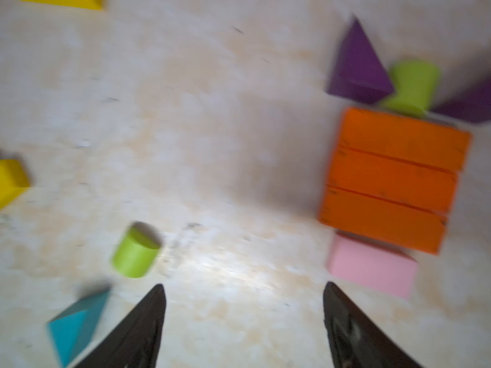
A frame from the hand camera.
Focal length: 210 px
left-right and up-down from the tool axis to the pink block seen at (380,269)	Right by 111mm; down by 42mm.
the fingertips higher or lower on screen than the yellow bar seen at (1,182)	Lower.
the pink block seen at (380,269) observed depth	163mm.
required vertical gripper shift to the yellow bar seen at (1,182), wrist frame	Up by 3mm.
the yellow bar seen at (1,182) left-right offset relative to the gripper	Left by 219mm.
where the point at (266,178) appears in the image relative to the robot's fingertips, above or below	Above.
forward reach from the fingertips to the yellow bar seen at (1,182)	105mm.
